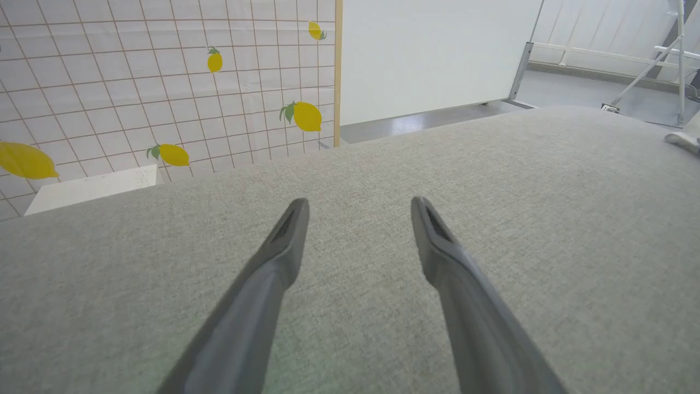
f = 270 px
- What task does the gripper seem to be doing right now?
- None clear; the gripper is empty
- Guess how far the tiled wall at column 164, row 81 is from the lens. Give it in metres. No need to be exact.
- Somewhere near 0.55 m.
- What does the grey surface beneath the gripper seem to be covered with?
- It looks like a felt or carpet-like fabric.
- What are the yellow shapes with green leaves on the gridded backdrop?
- Pictures of lemons
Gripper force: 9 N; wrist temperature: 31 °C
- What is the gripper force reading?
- The gripper force reads 9 N.
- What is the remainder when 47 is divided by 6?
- 5
